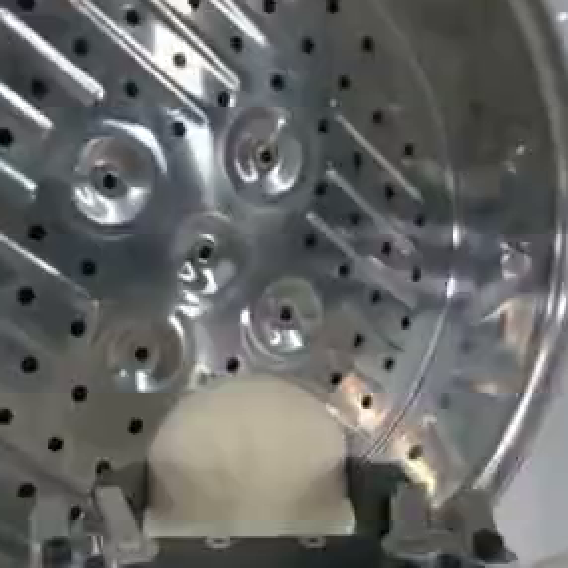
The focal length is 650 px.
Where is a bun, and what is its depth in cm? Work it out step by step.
Location: (249, 471)
Endpoints: (148, 459), (344, 455)
Span in pixels = √((344 − 148)² + (459 − 455)²) = 196 px
Real span ≈ 6.3 cm
Distance from the camera = focal length × real span ÷ span in pixels = 650 × 6.3 ÷ 196 = 20.9 cm
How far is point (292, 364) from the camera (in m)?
0.311
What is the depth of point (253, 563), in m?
0.123
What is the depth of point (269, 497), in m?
0.192
